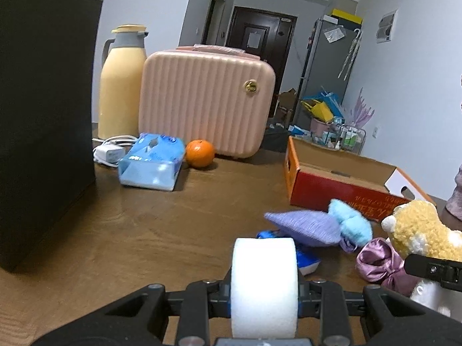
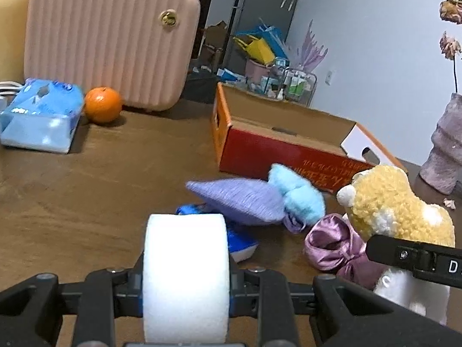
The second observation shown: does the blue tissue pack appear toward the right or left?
Left.
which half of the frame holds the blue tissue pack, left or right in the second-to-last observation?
Left.
